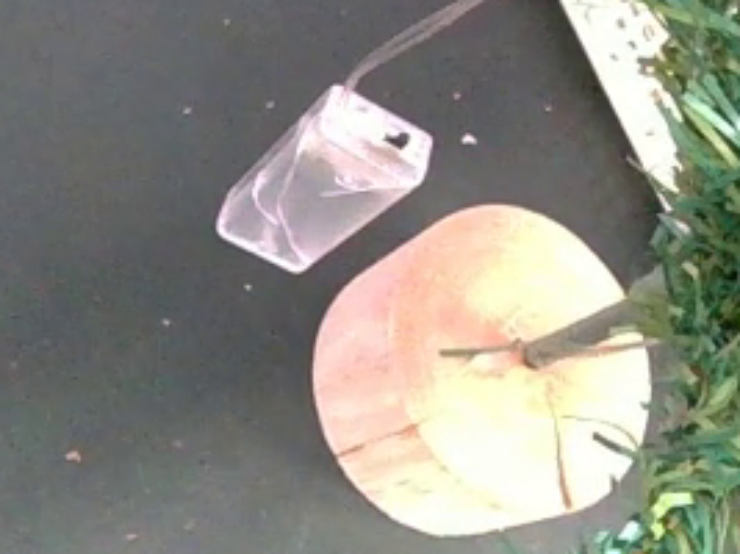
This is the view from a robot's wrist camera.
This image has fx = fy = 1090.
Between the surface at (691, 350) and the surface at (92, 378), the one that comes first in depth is the surface at (691, 350).
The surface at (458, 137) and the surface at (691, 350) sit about 20.9 centimeters from each other.
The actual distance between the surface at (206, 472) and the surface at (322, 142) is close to 10.2 centimeters.
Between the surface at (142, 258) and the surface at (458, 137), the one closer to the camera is the surface at (142, 258).
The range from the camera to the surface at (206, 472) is 31.5 centimeters.
